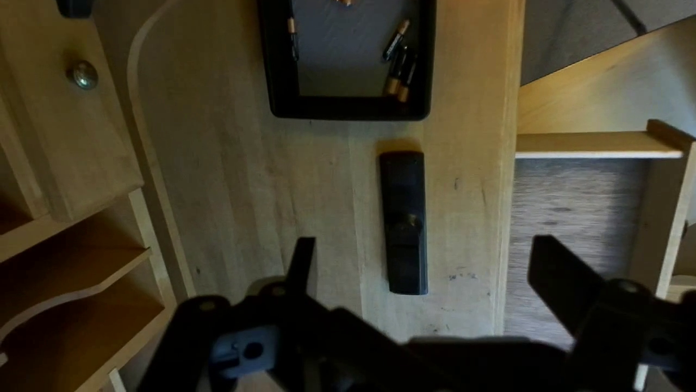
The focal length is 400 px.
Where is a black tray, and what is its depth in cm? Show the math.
Location: (348, 109)
Endpoints: (263, 60), (433, 60)
Apparent span = 433 - 263 = 170 px
Actual span ~ 17.5 cm
Distance from the camera = focal length * actual span / apparent span = 400 * 17.5 / 170 = 41.2 cm
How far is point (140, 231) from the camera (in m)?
0.40
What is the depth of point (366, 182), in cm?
49.5
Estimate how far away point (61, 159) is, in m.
0.30
